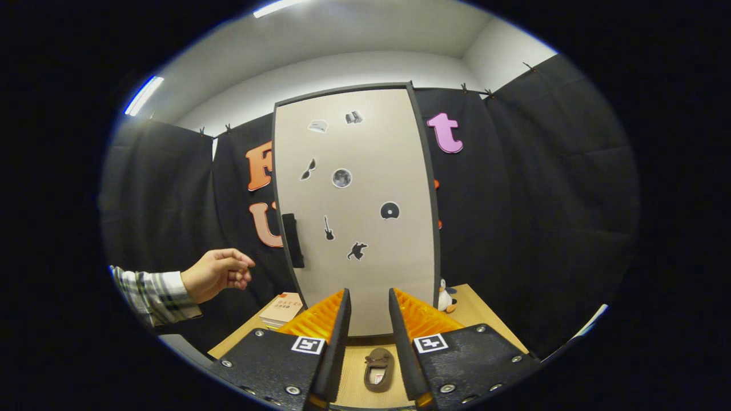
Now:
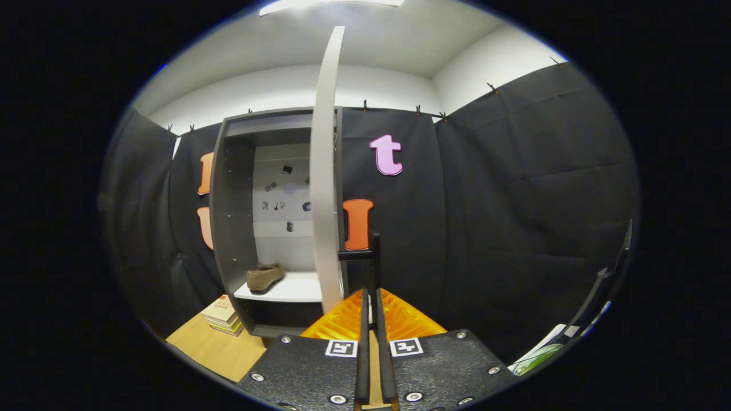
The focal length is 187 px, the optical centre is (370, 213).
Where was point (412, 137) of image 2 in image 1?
[466, 115]
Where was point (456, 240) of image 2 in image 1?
[517, 217]
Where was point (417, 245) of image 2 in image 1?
[482, 222]
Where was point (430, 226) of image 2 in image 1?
[494, 203]
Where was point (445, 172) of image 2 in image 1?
[502, 148]
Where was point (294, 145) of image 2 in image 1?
hidden
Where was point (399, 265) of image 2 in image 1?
[465, 241]
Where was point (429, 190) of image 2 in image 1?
[490, 167]
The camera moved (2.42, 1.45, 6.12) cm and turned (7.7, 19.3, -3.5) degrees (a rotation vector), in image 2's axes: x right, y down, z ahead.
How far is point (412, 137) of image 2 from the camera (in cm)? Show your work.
Same point in image 1: (466, 115)
Lens distortion: too large to triangulate
Depth ≈ 99.3 cm
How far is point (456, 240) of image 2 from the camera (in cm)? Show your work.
Same point in image 1: (517, 217)
Lens distortion: too large to triangulate
Depth ≈ 96.4 cm
